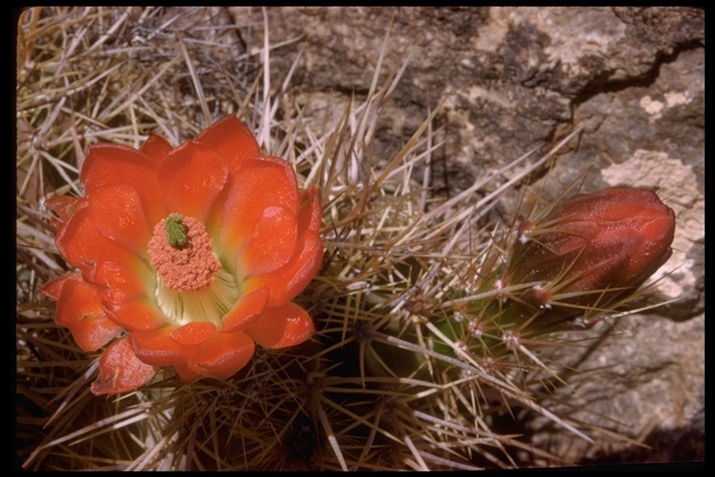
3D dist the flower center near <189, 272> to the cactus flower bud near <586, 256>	0.08 metres
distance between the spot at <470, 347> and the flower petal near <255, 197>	0.06 metres
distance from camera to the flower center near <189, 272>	0.23 metres
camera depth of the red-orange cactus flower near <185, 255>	0.23 metres
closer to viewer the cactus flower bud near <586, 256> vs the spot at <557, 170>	the cactus flower bud near <586, 256>
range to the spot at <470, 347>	0.26 metres
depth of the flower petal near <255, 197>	0.23 metres
